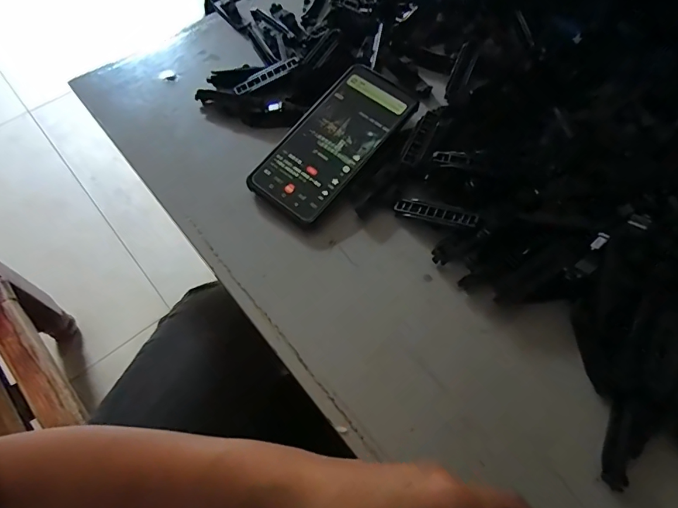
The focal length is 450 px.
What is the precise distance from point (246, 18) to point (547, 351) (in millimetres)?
492

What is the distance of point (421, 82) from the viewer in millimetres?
481

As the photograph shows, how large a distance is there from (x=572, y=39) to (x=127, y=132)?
1.581ft

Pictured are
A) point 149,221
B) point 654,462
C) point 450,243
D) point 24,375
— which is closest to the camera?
point 654,462

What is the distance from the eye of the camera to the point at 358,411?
0.33 m

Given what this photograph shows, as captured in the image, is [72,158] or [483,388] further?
[72,158]

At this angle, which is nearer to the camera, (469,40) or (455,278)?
(455,278)

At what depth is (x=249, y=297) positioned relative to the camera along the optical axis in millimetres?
375

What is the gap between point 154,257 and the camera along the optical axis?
109.1cm

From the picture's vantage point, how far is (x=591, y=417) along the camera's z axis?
12.54 inches

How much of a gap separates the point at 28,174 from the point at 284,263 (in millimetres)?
1185

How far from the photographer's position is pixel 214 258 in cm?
39.3

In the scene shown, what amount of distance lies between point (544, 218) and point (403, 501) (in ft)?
0.80

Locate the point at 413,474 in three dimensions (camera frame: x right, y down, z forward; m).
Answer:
(0.039, 0.116, 0.235)

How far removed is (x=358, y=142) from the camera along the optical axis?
0.42 meters

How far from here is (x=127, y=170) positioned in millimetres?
1186

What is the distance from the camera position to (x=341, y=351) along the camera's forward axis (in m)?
0.35

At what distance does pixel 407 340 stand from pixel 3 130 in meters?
1.43

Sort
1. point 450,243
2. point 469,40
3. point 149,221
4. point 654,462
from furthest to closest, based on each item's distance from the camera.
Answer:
point 149,221
point 469,40
point 450,243
point 654,462

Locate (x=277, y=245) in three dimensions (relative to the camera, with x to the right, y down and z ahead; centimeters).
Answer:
(-5.3, -0.7, 39.2)

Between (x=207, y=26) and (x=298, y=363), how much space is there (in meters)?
0.44

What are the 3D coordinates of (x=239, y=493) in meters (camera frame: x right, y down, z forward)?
(-0.053, 0.129, 0.242)
